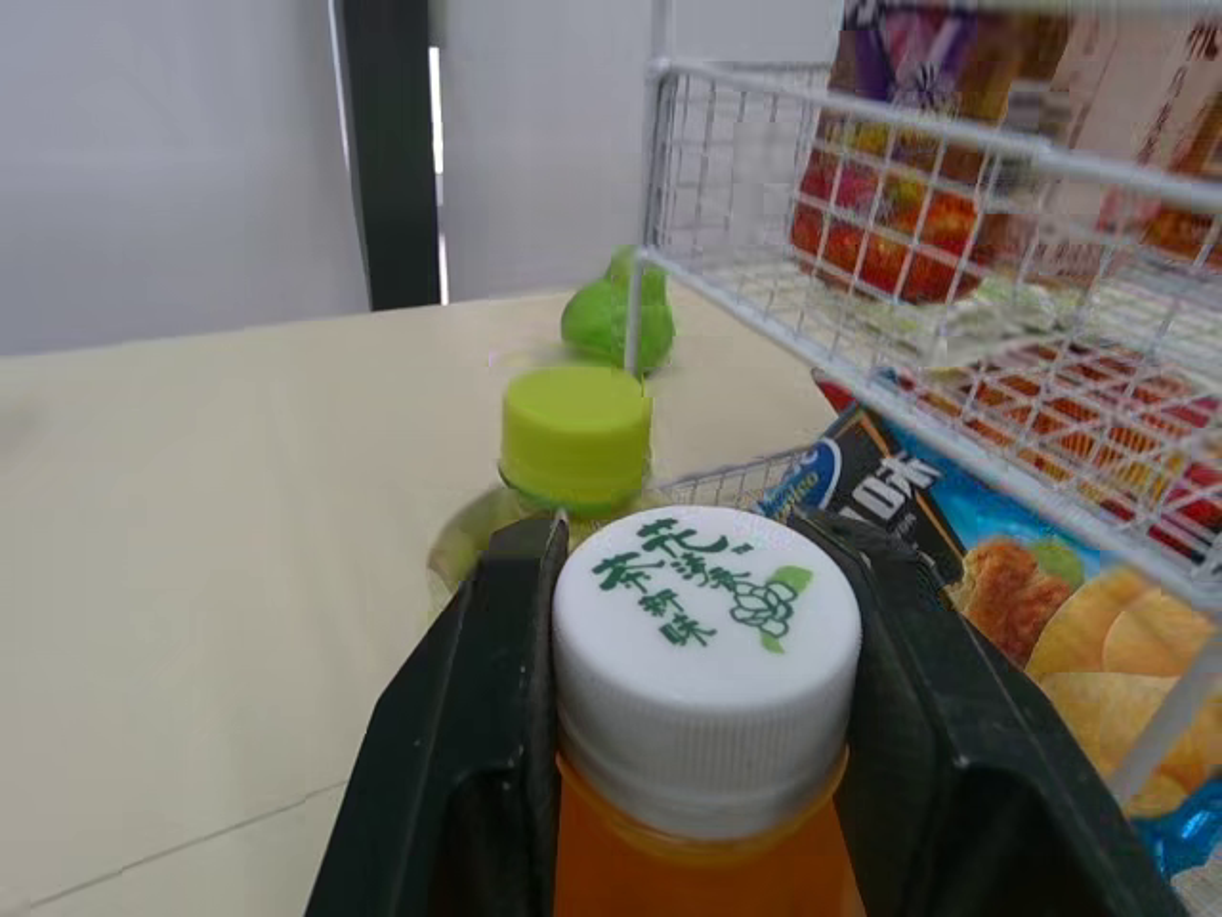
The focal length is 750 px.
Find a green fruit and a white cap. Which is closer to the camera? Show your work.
Green fruit: pixel (596, 314), depth ~ 47.4 cm
White cap: pixel (707, 625), depth ~ 7.2 cm
Depths: 7.2 < 47.4
Closer to the camera: white cap
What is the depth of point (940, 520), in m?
0.21
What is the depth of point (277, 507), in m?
0.36
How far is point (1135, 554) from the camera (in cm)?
12.3
